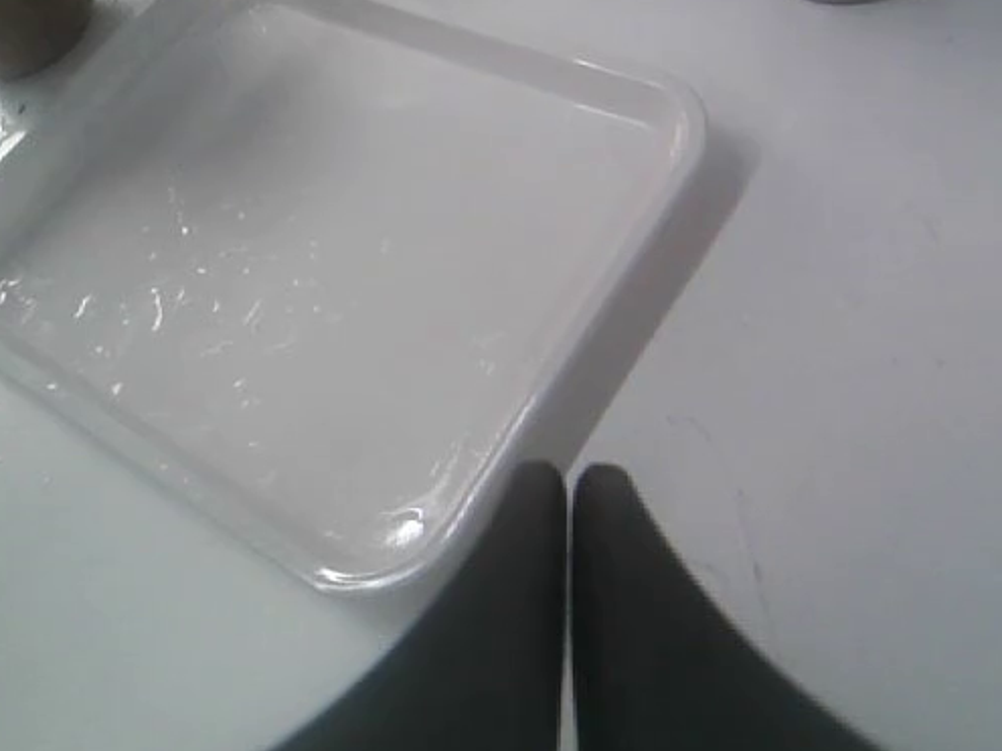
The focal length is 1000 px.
Is the white tray seen at column 310, row 249 less than 100mm wide from edge to edge? (yes/no)

no

State which way the white tray seen at column 310, row 249 must move sideways for it to be horizontally centred in the photo.

right

